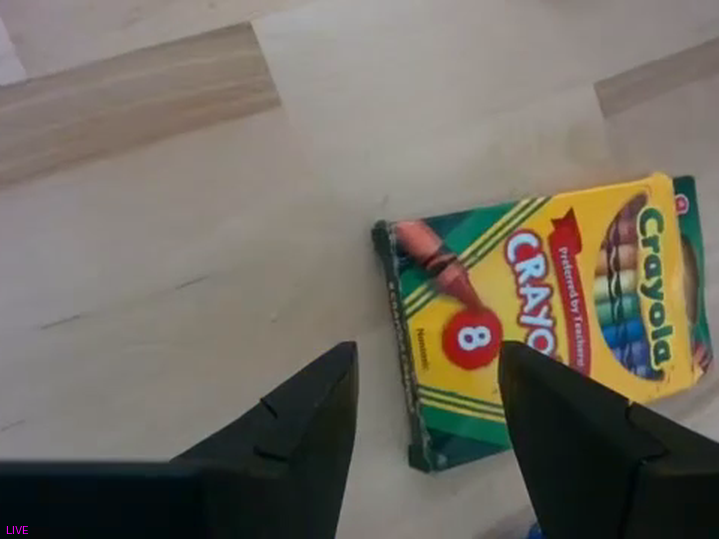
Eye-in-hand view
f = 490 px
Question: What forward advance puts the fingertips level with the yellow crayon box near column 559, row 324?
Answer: Approx. 31 mm.

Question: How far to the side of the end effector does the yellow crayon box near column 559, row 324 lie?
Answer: Maybe 39 mm to the right.

